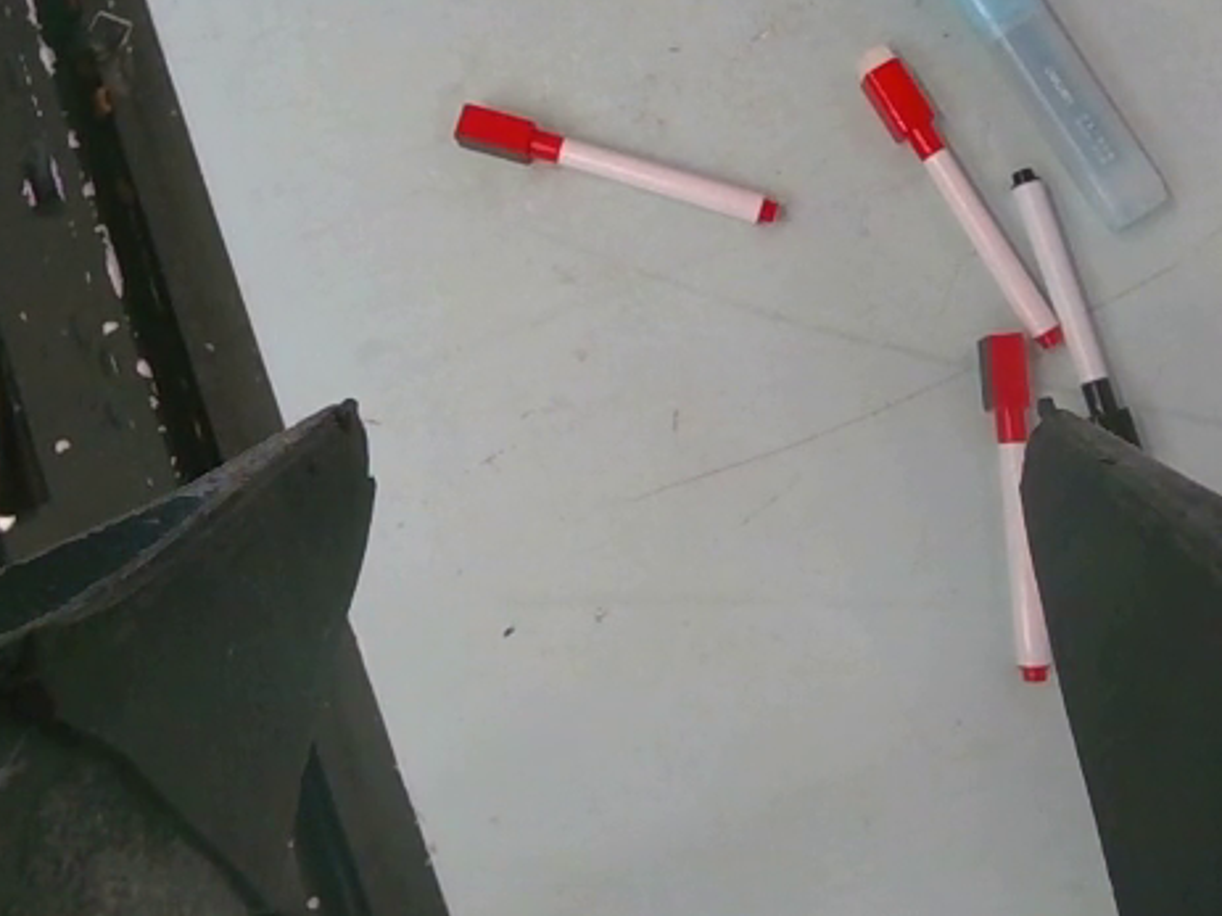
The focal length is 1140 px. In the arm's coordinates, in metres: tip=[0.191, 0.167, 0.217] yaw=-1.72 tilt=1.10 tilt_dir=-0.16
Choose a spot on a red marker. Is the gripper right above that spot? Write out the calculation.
Red marker: pixel (505, 135)
Spot straight below the gripper: (683, 496)
Gap right in the picture: about -0.056 m
Gap up in the picture: about 0.113 m
Picture right, in the arm's axes = (cos(yaw), sin(yaw)) = (cos(-1.72), sin(-1.72)) = (-0.149, -0.989)
Picture up, in the arm's axes = (-sin(yaw), cos(yaw)) = (0.989, -0.149)
Move = gap right * picture right + gap up * picture up = -0.056 * (-0.149, -0.989) + 0.113 * (0.989, -0.149) = (0.120, 0.039) m
Target = tip + move = (0.191, 0.167) + (0.120, 0.039) = (0.311, 0.206) m
Length of the move = sqrt(0.120^2 + 0.039^2) = 0.126 m
Lined up (within 0.02 m)? 0.126 >= 0.02, so no
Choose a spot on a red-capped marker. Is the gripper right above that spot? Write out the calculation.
Red-capped marker: pixel (896, 91)
Spot straight below the gripper: (683, 496)
Gap right in the picture: about 0.069 m
Gap up in the picture: about 0.128 m
Picture right, in the arm's axes = (cos(yaw), sin(yaw)) = (cos(-1.72), sin(-1.72)) = (-0.149, -0.989)
Picture up, in the arm's axes = (-sin(yaw), cos(yaw)) = (0.989, -0.149)
Move = gap right * picture right + gap up * picture up = 0.069 * (-0.149, -0.989) + 0.128 * (0.989, -0.149) = (0.116, -0.087) m
Target = tip + move = (0.191, 0.167) + (0.116, -0.087) = (0.307, 0.080) m
Length of the move = sqrt(0.116^2 + (-0.087)^2) = 0.145 m
Lined up (within 0.02 m)? 0.145 >= 0.02, so no
